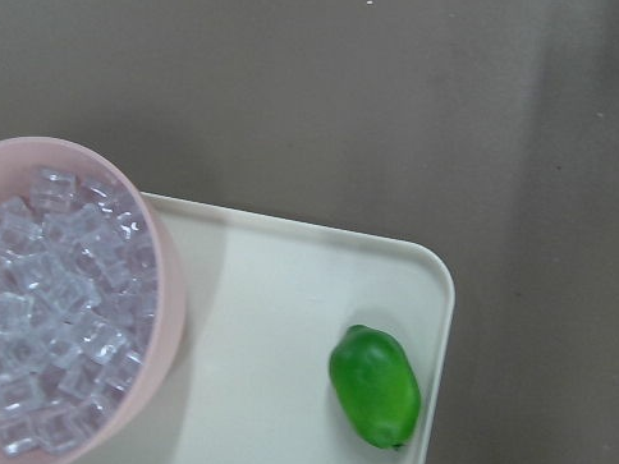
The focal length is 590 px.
Looking at this photo, is point (147, 358) or point (35, 230) farther from where the picture was taken?
A. point (35, 230)
B. point (147, 358)
A
Looking at this photo, is point (394, 445) or point (279, 45) farther from where the picture was taken?
A. point (279, 45)
B. point (394, 445)
A
Looking at this photo, is point (468, 281) or point (288, 93) farther from where the picture was taken?
A. point (288, 93)
B. point (468, 281)
A
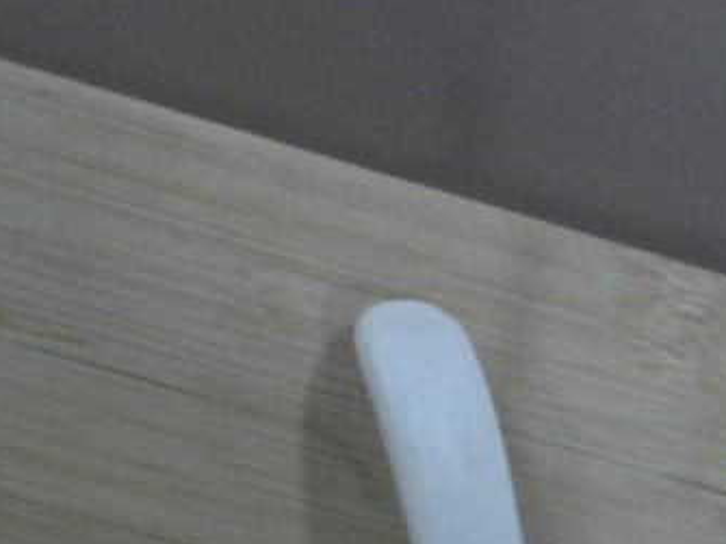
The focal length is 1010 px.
Looking at this photo, is point (480, 454) or point (300, 27) farther from where the picture was taken?
A. point (300, 27)
B. point (480, 454)
A
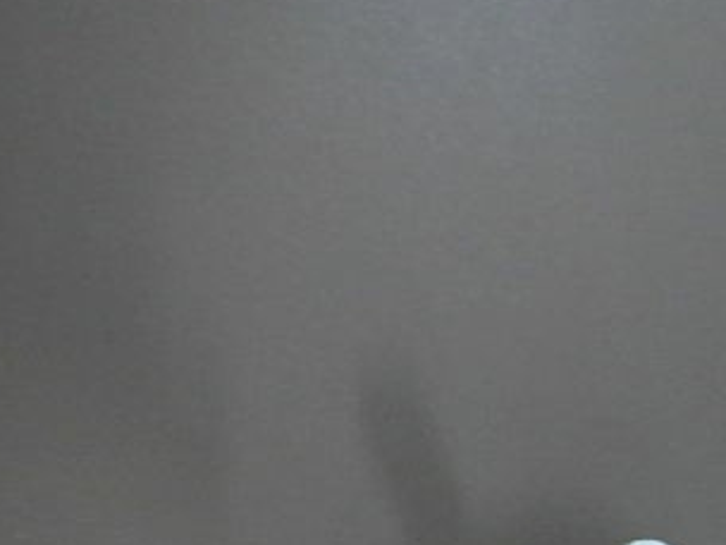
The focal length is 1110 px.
Looking at this photo, is point (65, 438) or point (564, 135) farther from where the picture was taken?
A. point (65, 438)
B. point (564, 135)
B
